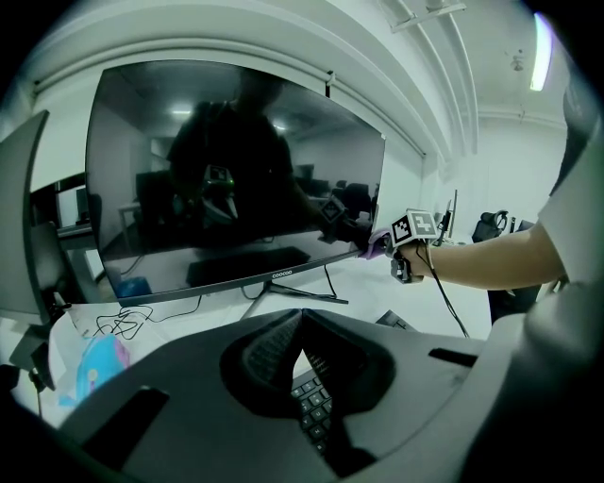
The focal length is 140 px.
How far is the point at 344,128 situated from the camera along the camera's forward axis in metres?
0.26

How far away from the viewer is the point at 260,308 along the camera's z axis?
12.92 inches

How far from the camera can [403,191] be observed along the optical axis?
4.293 ft

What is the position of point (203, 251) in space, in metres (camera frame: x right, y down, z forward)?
(-0.148, 0.018, 0.192)

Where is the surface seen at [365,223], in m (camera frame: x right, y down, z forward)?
(0.196, -0.050, 0.411)

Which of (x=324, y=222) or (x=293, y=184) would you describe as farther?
(x=324, y=222)

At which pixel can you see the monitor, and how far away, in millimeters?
[236, 179], 190 millimeters

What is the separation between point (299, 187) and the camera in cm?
25.1

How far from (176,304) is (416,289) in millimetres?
756

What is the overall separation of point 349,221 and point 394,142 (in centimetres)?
133.3

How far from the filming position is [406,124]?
92.8 cm

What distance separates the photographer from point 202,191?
16.9cm

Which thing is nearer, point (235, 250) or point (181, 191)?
point (181, 191)

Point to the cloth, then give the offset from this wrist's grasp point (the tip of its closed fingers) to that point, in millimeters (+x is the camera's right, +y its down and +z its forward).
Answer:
[377, 244], offset (232, -37, 311)

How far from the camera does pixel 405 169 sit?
1241 millimetres

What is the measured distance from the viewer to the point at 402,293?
396 millimetres

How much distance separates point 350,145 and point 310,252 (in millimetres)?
264

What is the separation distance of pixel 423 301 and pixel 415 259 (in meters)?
0.21

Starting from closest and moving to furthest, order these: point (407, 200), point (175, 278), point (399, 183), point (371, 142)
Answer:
point (175, 278)
point (371, 142)
point (399, 183)
point (407, 200)
